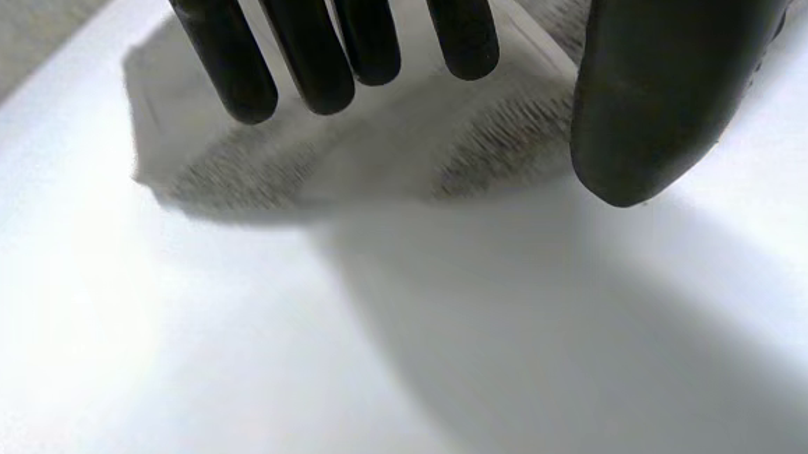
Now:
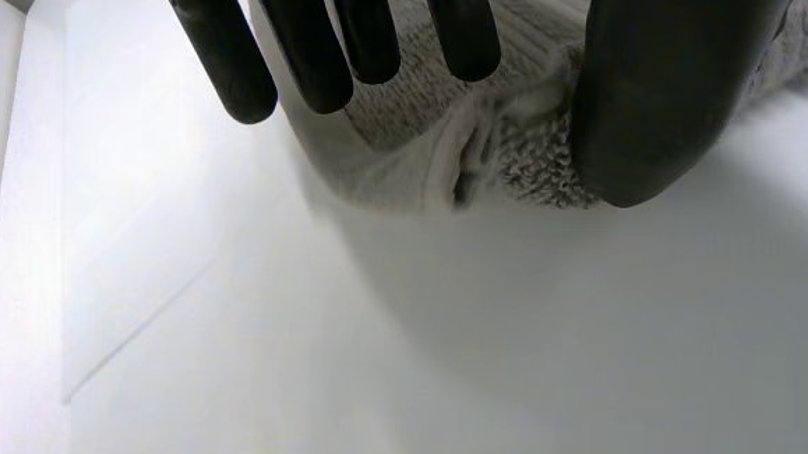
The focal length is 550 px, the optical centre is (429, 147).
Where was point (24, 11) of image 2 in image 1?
out of view
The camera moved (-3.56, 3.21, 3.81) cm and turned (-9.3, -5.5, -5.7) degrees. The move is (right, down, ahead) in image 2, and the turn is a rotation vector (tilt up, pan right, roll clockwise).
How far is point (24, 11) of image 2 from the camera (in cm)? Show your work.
Same point in image 1: out of view, so can't triangulate
Estimated depth ≈ 58.2 cm
